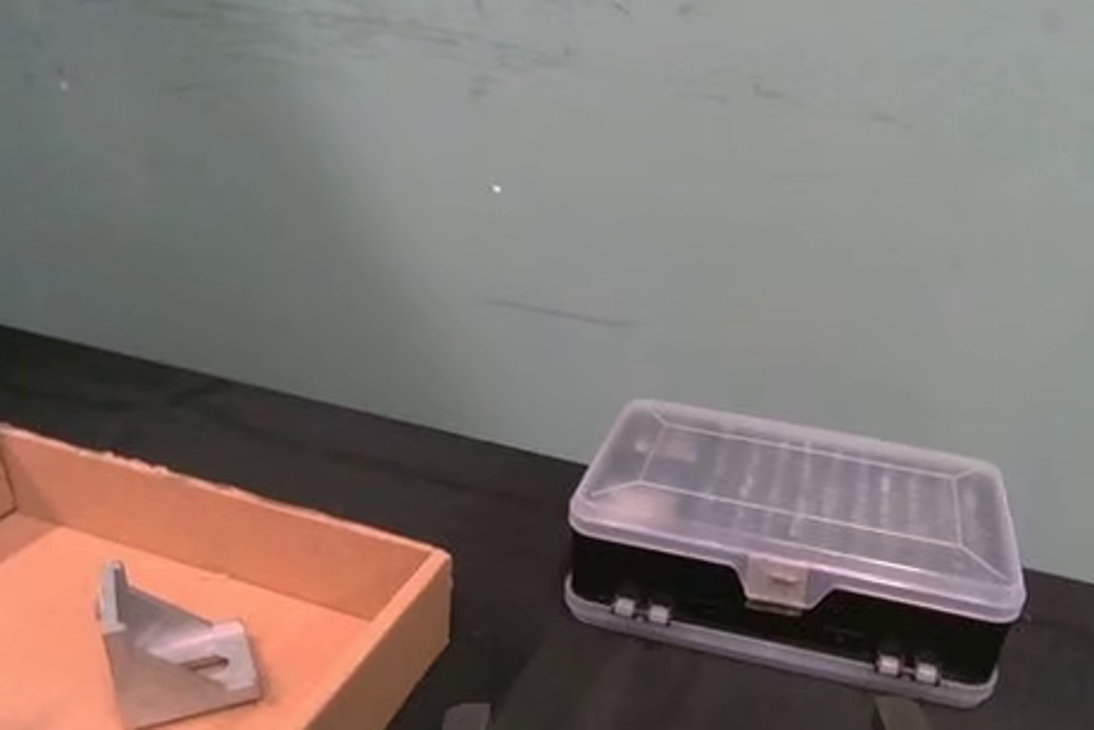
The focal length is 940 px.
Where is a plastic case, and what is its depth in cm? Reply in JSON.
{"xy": [828, 555], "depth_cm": 31.3}
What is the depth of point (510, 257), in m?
0.709
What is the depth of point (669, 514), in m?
0.328
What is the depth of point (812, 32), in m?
0.570
